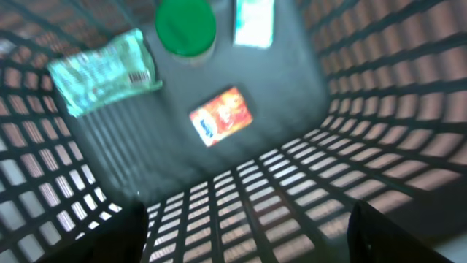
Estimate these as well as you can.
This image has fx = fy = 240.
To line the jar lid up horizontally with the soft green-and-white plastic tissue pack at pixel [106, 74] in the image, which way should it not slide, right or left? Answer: right
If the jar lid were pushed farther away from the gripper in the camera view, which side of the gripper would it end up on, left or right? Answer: left
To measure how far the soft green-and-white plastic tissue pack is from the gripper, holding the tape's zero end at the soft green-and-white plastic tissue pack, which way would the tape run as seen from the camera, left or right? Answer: right
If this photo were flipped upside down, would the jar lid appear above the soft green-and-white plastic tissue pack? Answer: no
